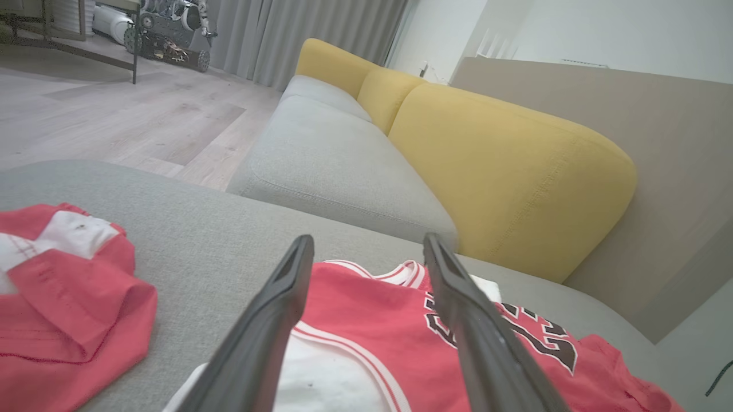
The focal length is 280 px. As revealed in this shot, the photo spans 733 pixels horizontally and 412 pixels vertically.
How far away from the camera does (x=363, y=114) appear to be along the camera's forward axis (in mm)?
1826

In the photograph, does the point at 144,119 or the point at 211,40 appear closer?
the point at 144,119

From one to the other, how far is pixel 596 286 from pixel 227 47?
3.769 metres

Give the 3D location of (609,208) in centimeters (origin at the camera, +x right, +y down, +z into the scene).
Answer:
(57.8, -2.6, 64.9)

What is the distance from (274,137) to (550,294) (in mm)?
718

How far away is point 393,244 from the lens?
0.443 metres

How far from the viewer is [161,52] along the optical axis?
94.74 inches

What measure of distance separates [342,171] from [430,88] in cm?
87.7

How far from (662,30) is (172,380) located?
1.591 metres

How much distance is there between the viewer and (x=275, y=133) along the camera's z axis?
2.554 feet

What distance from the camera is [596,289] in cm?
71.6

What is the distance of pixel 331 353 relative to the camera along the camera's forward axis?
0.203 m

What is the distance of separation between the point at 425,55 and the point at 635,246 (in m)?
2.104

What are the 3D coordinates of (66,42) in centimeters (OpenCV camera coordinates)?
(-222.6, -131.2, 191.4)

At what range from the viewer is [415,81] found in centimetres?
158.5

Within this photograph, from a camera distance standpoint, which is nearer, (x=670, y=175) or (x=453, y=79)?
(x=670, y=175)

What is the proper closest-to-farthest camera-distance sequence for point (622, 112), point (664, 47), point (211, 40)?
point (622, 112) < point (664, 47) < point (211, 40)

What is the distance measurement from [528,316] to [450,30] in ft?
7.159

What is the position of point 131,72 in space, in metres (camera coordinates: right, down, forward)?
(-1.625, -1.015, 1.855)

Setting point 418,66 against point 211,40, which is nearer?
point 418,66

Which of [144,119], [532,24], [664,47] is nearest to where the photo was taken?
[664,47]

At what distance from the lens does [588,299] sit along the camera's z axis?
59.0 centimetres

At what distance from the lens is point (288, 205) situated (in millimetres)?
560
